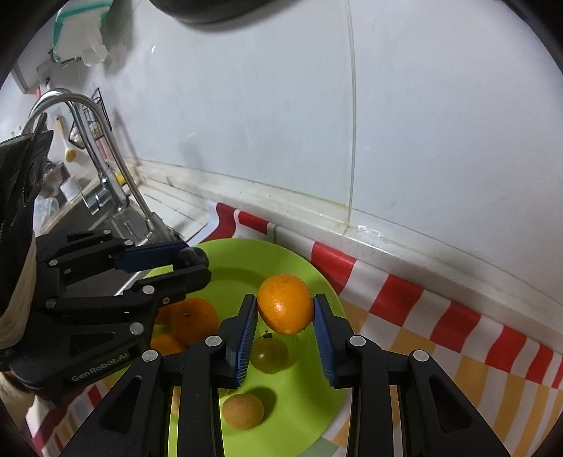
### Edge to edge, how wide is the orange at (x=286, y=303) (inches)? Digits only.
1.2

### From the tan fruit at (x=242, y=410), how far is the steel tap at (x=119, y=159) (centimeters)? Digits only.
26.1

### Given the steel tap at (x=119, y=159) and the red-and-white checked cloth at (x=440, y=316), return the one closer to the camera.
red-and-white checked cloth

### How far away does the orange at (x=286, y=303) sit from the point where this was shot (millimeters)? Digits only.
108

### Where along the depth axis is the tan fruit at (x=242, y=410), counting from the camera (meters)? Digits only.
0.104

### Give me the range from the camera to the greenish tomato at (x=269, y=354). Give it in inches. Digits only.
5.2

